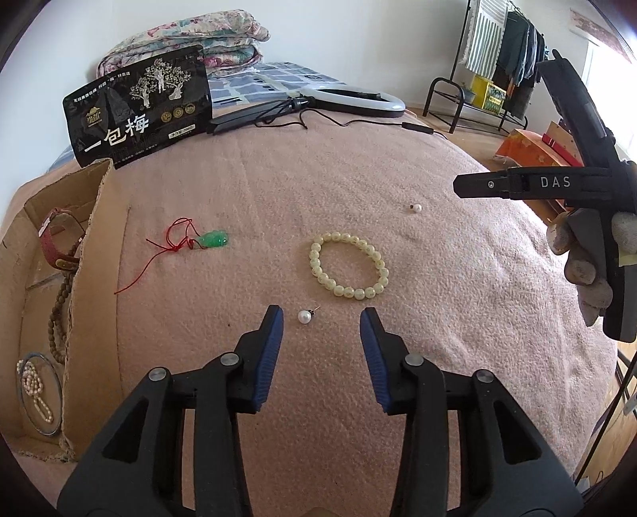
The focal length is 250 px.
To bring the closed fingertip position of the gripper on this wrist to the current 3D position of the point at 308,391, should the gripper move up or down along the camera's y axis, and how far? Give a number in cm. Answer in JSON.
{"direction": "down", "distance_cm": 4.7}

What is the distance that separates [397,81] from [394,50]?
27.8cm

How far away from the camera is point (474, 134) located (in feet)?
5.334

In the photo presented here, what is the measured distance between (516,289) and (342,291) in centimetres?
18.3

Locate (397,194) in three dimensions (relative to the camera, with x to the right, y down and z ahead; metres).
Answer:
(0.087, -0.062, 0.257)

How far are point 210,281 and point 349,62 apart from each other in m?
1.802

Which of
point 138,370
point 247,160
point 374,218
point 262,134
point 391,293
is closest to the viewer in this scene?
point 138,370

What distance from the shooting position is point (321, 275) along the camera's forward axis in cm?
17.4

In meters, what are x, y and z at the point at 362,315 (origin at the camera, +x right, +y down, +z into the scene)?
(0.021, 0.031, 0.114)

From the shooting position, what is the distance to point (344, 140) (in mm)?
340

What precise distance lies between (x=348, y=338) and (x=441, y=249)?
0.413 feet

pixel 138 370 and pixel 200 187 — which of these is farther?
pixel 200 187

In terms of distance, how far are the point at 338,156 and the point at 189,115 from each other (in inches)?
9.55

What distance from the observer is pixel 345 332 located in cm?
15.1

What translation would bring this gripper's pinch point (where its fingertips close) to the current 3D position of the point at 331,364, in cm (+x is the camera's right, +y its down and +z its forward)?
(0.7, 3.4, 0.6)

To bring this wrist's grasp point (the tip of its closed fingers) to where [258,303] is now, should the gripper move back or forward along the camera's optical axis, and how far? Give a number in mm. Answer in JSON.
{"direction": "forward", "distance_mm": 28}

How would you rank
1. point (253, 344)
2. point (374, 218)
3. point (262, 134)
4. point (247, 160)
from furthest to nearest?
point (262, 134) → point (247, 160) → point (374, 218) → point (253, 344)

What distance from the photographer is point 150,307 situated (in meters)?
0.144

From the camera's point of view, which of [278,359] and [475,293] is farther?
[475,293]

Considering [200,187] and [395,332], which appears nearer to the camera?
[395,332]

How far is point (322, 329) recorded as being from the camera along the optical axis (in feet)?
0.496

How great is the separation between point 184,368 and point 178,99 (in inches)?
14.27

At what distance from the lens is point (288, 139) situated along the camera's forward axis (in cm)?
32.5

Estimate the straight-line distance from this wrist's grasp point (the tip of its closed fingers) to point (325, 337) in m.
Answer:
0.027

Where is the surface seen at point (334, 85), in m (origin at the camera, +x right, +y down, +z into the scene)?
(0.042, -0.463, 0.573)

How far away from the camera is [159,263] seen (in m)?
0.169

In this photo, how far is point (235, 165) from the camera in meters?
0.271
